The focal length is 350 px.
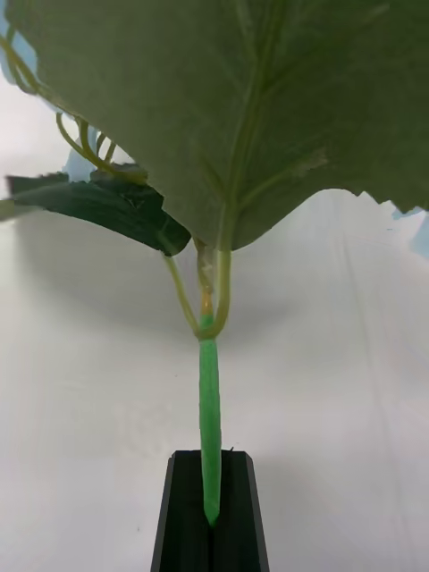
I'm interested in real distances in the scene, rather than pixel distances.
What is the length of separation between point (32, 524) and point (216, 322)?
0.351 feet

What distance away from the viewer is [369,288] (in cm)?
16.7

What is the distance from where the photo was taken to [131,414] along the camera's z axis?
0.146 m

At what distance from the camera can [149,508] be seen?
0.459 feet

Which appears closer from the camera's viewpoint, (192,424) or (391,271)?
(192,424)

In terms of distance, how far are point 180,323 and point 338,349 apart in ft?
0.239

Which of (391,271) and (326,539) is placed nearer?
(326,539)

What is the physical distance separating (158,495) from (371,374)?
10.6 cm

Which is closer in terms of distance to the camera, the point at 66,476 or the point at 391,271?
the point at 66,476

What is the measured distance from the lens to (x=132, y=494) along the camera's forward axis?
0.140 meters

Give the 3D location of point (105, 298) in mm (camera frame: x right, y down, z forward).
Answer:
(-47, 5, 154)

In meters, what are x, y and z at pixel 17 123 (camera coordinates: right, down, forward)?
(-0.093, -0.078, 0.165)

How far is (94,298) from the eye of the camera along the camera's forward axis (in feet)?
0.503

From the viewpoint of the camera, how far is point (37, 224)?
0.515ft

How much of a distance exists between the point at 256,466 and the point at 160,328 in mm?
71

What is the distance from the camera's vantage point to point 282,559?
14.1 centimetres

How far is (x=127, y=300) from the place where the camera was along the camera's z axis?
15.4cm

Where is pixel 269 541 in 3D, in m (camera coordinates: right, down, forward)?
(0.023, 0.104, 0.142)

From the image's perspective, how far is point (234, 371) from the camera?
153mm

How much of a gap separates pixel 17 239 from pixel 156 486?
122 mm

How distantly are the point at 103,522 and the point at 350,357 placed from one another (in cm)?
12.5
